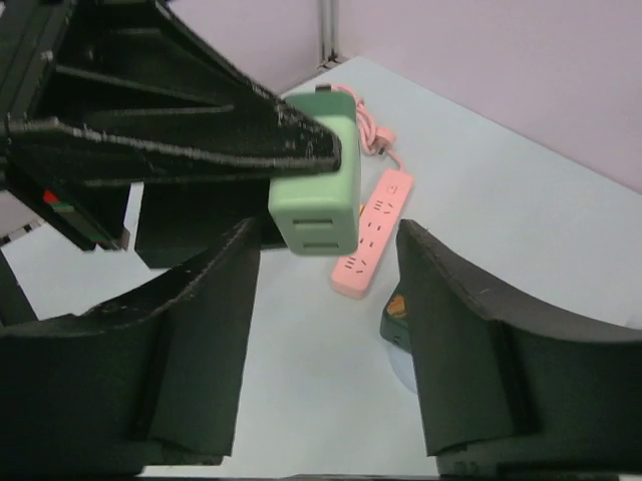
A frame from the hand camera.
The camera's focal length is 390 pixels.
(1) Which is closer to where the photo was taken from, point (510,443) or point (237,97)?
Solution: Point (510,443).
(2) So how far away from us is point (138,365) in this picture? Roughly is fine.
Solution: Roughly 67 millimeters.
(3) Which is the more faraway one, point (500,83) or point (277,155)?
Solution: Point (500,83).
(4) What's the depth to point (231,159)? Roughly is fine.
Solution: Roughly 125 millimeters.
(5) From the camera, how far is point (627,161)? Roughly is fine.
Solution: Roughly 564 millimeters.
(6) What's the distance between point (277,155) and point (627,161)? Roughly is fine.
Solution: Roughly 638 millimeters.
